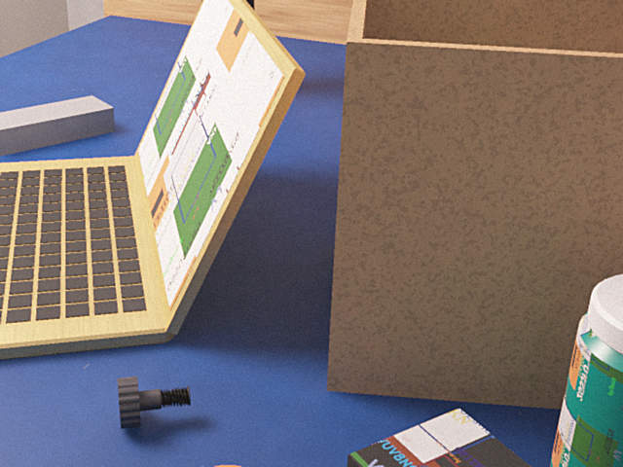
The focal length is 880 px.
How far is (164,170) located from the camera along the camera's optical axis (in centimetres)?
72.5

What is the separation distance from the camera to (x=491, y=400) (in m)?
0.54

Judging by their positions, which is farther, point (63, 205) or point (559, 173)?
point (63, 205)

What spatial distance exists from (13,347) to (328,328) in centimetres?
20.9

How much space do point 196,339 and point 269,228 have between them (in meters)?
0.18

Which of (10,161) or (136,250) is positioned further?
(10,161)

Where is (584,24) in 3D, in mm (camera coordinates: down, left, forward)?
(-148, -194, 626)

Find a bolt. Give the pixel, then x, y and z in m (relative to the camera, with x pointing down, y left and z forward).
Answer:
(145, 400), at (0.096, 0.095, 0.505)

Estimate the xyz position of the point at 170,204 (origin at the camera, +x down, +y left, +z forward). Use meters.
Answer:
(-0.022, 0.108, 0.674)

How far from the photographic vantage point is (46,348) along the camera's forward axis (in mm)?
568

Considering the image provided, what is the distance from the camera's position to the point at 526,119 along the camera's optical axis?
0.46 m

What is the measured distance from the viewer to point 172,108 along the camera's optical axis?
2.534 feet

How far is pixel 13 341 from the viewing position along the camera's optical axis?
0.56 metres

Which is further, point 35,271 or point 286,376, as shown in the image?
point 35,271

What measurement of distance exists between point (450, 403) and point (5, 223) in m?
0.39

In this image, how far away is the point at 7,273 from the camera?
25.22 inches

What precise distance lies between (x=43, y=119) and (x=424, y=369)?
532mm

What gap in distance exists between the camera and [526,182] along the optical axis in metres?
0.48

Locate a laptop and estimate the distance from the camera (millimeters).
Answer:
[148,207], 737 millimeters
